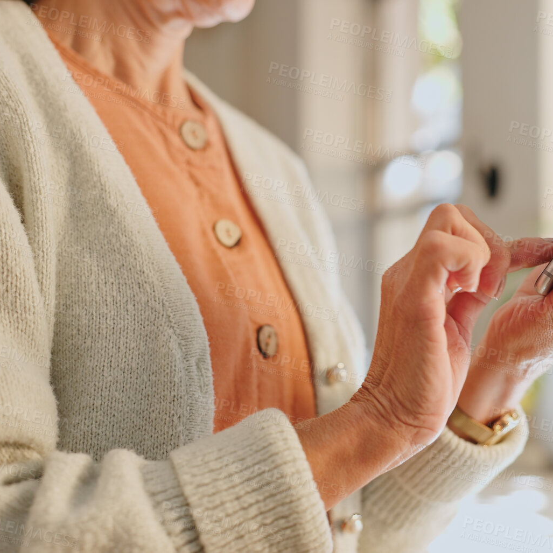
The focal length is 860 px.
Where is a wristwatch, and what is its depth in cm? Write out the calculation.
Pixel: (484, 429)
Edge pixels: (449, 424), (513, 428)
Size in pixels = √((513 - 449)² + (428 - 424)²) = 64 px
Physical size ≈ 4.4 cm
Distance from the camera = focal length · physical size / size in pixels = 860 · 4.4 / 64 = 59.1 cm
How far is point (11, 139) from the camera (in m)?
0.476
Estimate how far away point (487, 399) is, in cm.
58.1
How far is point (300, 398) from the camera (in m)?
0.586
